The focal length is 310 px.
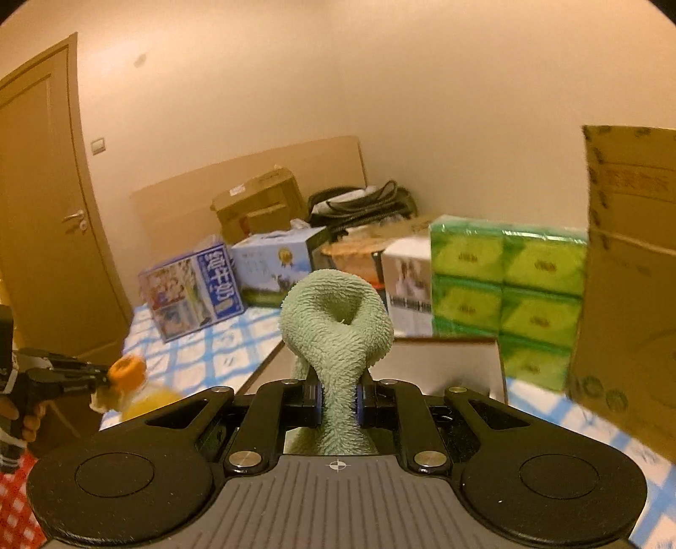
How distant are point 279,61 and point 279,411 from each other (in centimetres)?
197.7

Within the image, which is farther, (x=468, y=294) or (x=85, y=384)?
(x=468, y=294)

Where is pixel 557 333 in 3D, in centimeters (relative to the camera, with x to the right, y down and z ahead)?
(33.1, 6.2, 38.9)

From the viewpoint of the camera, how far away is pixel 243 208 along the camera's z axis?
4.664 feet

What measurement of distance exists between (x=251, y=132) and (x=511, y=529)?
1824 millimetres

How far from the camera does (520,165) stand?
0.876 metres

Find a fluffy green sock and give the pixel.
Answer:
(335,321)

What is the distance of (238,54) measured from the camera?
4.468 ft

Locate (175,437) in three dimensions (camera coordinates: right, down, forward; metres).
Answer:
(-0.037, 0.033, 0.060)

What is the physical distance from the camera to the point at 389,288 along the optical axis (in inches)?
26.02

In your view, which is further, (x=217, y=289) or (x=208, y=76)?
(x=208, y=76)

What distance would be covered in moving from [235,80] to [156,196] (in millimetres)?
777

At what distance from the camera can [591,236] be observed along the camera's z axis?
0.295 m

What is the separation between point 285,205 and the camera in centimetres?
136.1

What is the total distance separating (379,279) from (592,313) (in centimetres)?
48.5

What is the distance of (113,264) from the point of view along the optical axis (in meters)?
1.455

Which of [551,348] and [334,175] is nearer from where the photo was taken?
[551,348]

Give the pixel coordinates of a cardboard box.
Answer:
[629,274]

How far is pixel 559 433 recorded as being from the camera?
57mm
